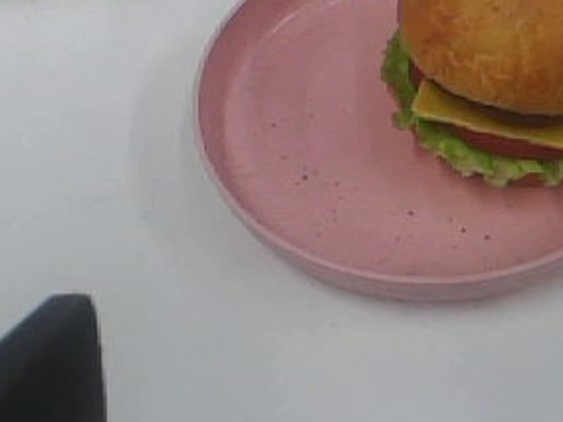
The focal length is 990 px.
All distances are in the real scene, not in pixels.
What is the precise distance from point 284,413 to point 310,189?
0.094 meters

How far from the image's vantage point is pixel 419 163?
428 millimetres

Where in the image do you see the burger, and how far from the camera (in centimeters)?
(528, 38), 34.8 centimeters

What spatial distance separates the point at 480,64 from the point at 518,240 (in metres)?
0.081

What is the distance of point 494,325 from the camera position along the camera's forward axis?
399 millimetres

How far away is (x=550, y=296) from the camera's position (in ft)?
1.325

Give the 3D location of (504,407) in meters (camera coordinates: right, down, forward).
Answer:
(0.084, 0.073, 0.381)

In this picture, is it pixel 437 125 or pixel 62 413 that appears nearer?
pixel 62 413

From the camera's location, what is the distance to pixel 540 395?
15.04 inches

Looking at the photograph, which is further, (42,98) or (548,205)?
(42,98)

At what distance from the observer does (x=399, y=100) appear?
41.6 centimetres

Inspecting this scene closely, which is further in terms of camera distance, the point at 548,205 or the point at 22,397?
the point at 548,205

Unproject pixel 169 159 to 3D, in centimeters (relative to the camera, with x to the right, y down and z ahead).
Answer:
(-5.1, -2.4, 46.0)

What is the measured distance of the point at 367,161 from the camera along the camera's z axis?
0.433m

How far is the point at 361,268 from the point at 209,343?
0.222ft

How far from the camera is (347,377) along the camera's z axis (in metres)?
0.394

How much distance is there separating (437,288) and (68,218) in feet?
0.559

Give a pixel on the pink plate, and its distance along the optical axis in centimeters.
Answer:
(302,133), 44.3 centimeters

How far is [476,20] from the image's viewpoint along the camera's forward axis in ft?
1.167
